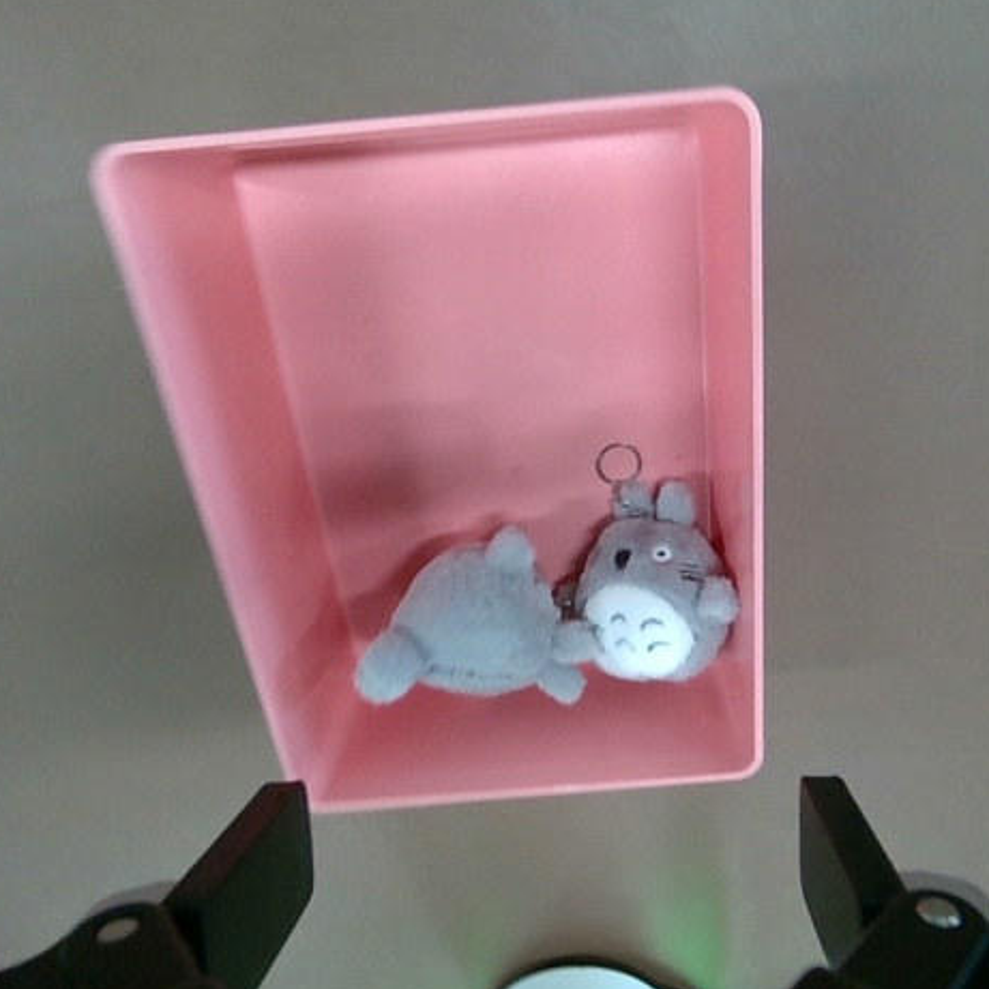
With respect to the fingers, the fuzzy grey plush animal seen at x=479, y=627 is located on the left.
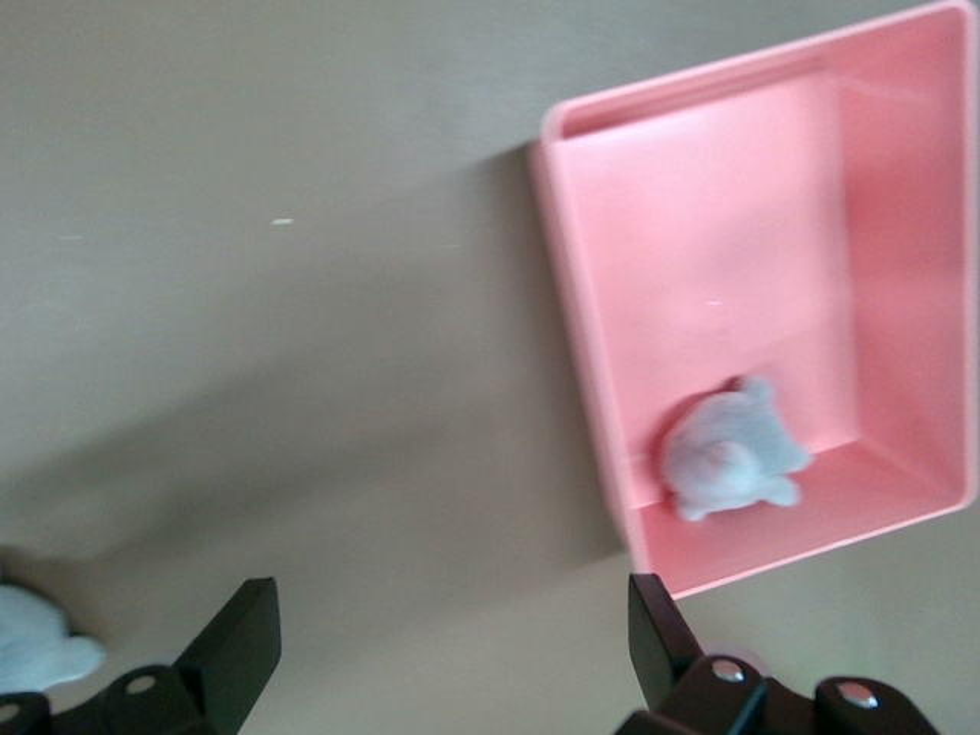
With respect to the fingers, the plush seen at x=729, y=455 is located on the right.
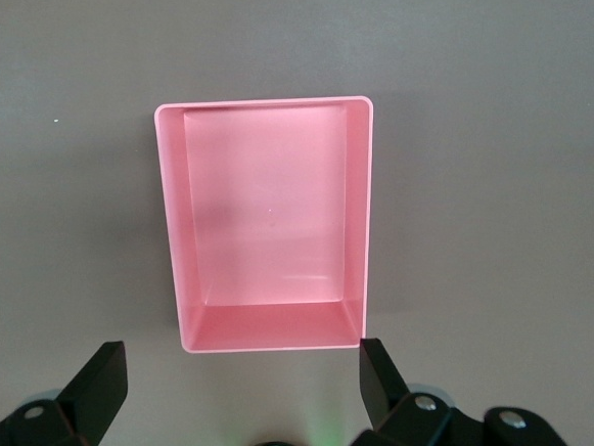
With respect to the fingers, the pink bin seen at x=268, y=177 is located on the right.
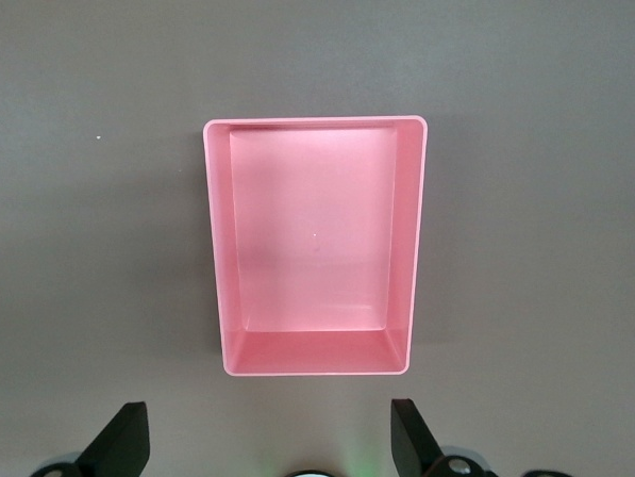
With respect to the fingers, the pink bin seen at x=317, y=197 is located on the right.
